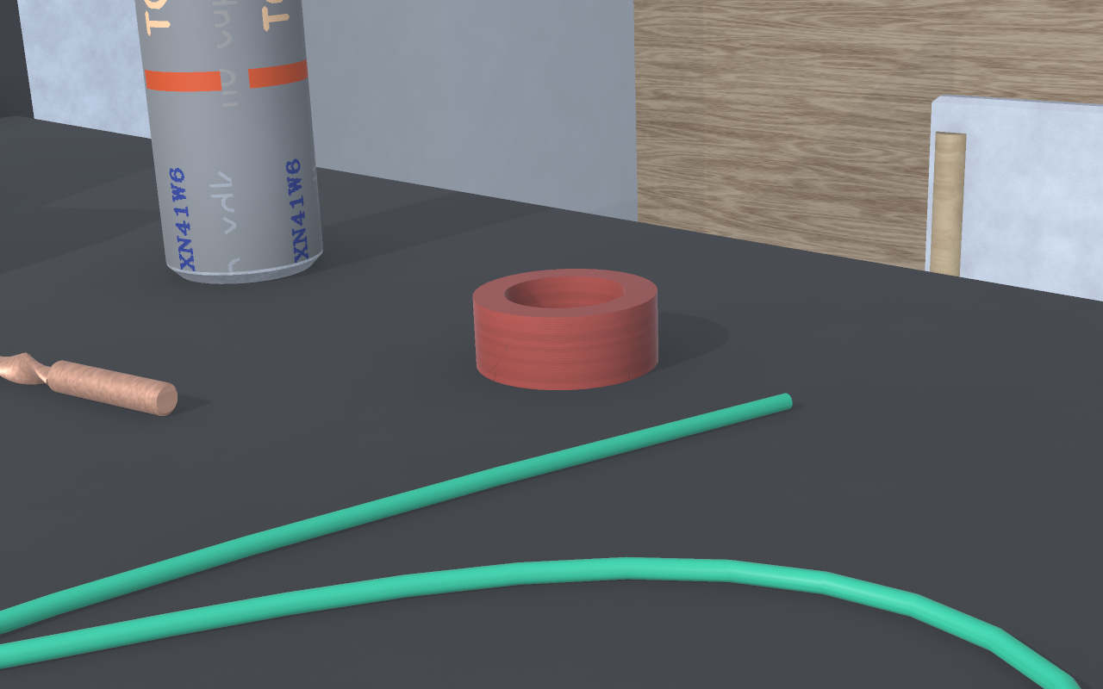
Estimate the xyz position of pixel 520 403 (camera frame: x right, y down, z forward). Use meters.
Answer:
(-0.008, 0.014, 0.351)

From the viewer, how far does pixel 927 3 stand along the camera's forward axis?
334.5cm

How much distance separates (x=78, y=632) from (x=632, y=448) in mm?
127

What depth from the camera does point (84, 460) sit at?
1.067ft

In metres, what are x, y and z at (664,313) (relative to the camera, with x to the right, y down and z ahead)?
(0.033, -0.009, 0.422)

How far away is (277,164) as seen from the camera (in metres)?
0.466

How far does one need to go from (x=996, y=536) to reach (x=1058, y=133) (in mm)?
993

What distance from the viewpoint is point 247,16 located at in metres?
0.449

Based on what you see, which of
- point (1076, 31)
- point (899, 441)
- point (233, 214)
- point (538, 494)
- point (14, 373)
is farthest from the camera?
point (1076, 31)

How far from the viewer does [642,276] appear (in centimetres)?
46.5

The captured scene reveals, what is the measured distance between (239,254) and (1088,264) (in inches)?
35.77

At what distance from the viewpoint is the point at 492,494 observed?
0.298 metres

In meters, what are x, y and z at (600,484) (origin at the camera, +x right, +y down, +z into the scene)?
(0.010, 0.029, 0.301)

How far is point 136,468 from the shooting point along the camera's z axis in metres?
0.320

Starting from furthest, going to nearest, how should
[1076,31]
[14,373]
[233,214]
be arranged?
1. [1076,31]
2. [233,214]
3. [14,373]

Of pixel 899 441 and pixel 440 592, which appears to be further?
pixel 899 441

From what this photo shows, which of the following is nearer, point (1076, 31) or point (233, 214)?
point (233, 214)

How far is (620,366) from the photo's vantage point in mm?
362

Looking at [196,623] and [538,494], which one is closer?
[196,623]

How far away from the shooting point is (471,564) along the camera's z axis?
267 millimetres

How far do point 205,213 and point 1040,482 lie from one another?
0.923 ft

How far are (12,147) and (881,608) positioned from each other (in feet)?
2.156

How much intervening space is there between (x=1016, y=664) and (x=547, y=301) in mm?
196
